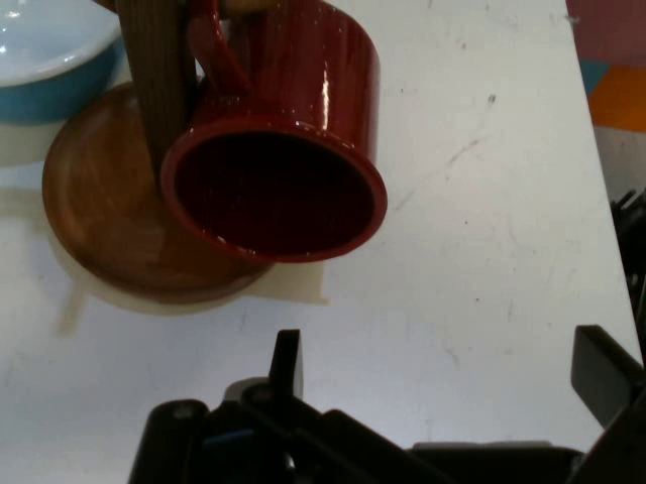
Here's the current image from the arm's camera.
Q: depth from camera for the mug at (272, 197)
(in cm) A rough figure will do. Number only.
A: 32
Q: distance camera pixel (563, 320)
(in cm) A rough figure will do. Number only.
A: 35
Q: Which of pixel (412, 20) and pixel (73, 461) is at the front, depth-wise?
A: pixel (73, 461)
Q: Looking at this photo, what's the depth of pixel (492, 202), in cm? A rough figure will do. Number only.
A: 39
Q: Distance of pixel (553, 205) from the lens, in cm? A rough figure will do. Number only.
A: 39
Q: I need to know if pixel (415, 294) is closer than 16cm to the camera.
A: no
